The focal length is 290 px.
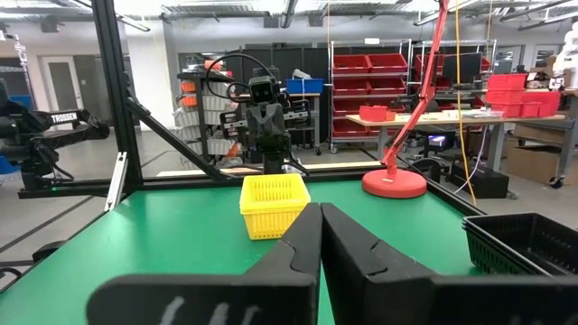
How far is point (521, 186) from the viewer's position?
287.9cm

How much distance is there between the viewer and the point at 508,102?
7.773 ft

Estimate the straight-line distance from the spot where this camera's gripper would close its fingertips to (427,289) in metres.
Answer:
0.072

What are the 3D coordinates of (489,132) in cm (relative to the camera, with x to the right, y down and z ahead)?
(212.1, -34.0, 307.1)

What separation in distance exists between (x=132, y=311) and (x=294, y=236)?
4.5 centimetres

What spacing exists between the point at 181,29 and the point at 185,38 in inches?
6.15

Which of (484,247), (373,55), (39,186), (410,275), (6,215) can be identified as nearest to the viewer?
(410,275)

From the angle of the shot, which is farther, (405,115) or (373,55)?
(373,55)

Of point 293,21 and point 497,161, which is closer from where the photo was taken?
point 497,161

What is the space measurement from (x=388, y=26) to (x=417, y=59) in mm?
880

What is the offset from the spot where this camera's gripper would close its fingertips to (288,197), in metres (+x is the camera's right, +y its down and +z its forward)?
(-0.013, 0.048, 0.484)

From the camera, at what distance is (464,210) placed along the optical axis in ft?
1.804

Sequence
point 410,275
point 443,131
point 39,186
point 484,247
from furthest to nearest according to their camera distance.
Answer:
1. point 443,131
2. point 39,186
3. point 484,247
4. point 410,275

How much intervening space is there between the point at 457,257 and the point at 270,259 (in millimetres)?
446

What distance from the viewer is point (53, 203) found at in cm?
276.1

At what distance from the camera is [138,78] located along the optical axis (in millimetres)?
4787

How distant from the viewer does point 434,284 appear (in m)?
0.036

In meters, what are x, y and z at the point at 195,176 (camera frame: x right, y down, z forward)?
(-0.250, 0.032, 0.775)

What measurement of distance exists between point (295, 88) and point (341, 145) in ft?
3.952

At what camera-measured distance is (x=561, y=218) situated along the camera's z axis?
2.215 meters

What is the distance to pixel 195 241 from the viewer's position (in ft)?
1.579

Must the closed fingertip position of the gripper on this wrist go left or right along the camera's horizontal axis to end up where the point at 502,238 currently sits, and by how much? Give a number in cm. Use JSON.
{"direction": "right", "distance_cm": 28.2}

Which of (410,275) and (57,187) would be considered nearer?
(410,275)

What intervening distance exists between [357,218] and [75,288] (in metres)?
0.446

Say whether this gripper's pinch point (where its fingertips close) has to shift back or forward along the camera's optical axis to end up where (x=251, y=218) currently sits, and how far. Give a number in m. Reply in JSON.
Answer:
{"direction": "forward", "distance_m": 0.351}

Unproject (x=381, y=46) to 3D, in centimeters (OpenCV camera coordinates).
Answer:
(132.5, -170.2, 420.5)

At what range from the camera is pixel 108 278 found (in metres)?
0.392
